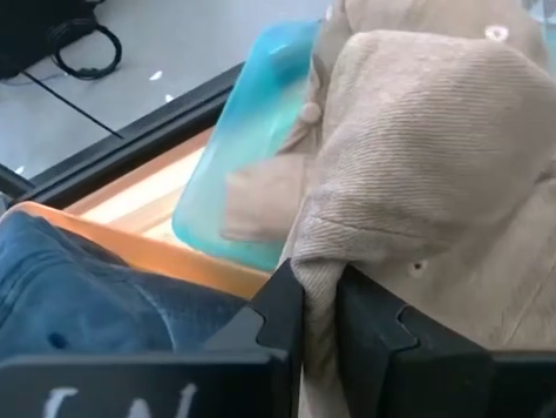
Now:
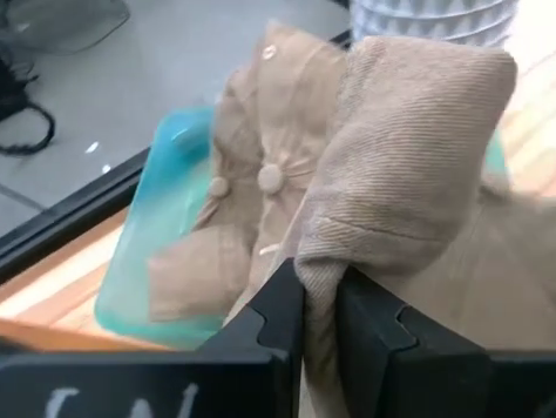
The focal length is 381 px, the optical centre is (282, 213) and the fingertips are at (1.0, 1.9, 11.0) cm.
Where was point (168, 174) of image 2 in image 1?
[258, 93]
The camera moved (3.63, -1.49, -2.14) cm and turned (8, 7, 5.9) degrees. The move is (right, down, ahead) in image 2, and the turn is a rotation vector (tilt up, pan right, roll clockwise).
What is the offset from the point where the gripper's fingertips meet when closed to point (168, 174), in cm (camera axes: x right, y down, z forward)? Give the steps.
In image 1: (258, 93)
Lens distortion: small
Corrected for the turn = (258, 93) rotated by (-8, -7, -5.9) degrees = (203, 153)
Parallax in x = 203 − 168 = 35 px
Pixels from centre = 203 − 282 = -79 px
Depth = (focal length × move right − pixels from centre × move ahead) ÷ parallax = (381 × 3.63 − (-79) × (-2.14)) ÷ 35 = (1383.03 − 169.06) ÷ 35 = 1213.97 ÷ 35 = 34.7 cm
Right of the camera = (x − centre x) × depth ÷ focal length = (168 − 282) × 34.7 ÷ 381 = -10.4 cm
Down from the camera = (y − centre y) × depth ÷ focal length = (174 − 213) × 34.7 ÷ 381 = -3.6 cm
Offset = (right, down, depth) − fingertips = (-10.4, -3.6, 34.7) − (1.0, 1.9, 11.0) = (-11.4, -5.5, 23.7) cm
Between the fingers? no
